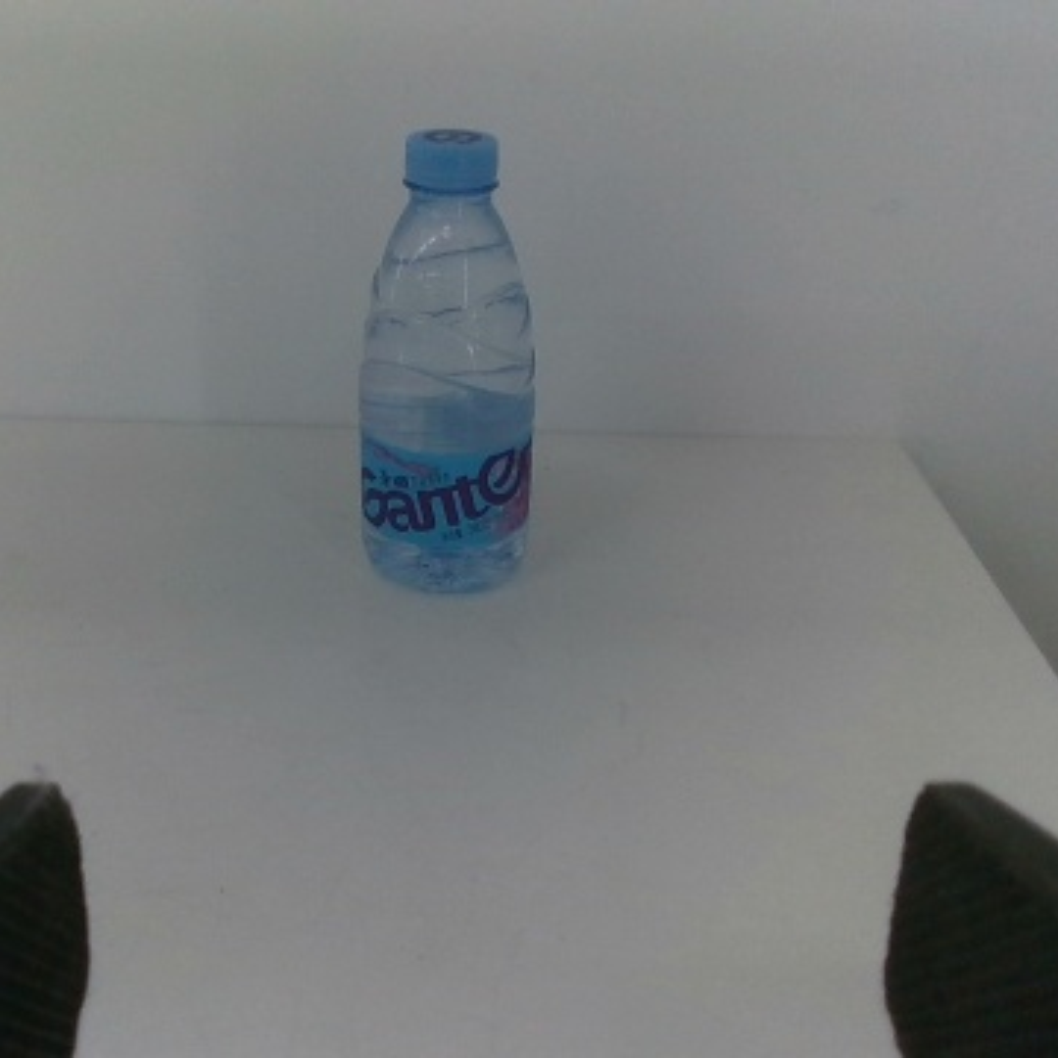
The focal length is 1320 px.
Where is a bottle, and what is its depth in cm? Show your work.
Position in the image: (451, 357)
Opposite edges: (446, 130), (446, 589)
Span in the image = 589 − 130 = 459 px
Real span ≈ 16.8 cm
Distance = focal length × real span ÷ span in the image = 1320 × 16.8 ÷ 459 = 48.3 cm
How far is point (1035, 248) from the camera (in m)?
0.600
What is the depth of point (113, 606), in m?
0.501
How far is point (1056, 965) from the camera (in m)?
0.090
